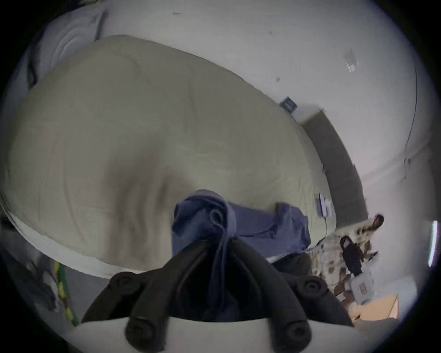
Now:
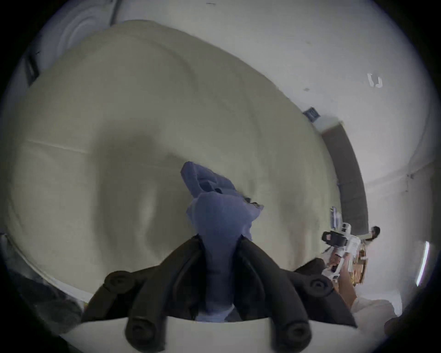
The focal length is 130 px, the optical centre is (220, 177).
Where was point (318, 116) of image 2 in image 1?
[295, 106]
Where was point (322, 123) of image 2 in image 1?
[301, 113]
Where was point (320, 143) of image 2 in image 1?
[299, 132]
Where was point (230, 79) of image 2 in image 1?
[177, 72]
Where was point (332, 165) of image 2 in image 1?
[317, 154]
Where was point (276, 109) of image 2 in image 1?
[230, 94]
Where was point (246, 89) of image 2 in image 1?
[193, 78]
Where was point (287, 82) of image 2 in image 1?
[255, 74]
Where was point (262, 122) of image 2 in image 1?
[201, 99]
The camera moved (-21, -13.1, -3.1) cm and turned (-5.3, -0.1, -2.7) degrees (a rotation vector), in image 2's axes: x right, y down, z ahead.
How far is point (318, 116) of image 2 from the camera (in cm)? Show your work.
Match in image 1: (295, 106)
Lens distortion: too large to triangulate
Estimated depth ≈ 101.4 cm
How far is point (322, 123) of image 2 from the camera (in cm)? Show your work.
Match in image 1: (301, 113)
Lens distortion: too large to triangulate
Estimated depth ≈ 108.6 cm
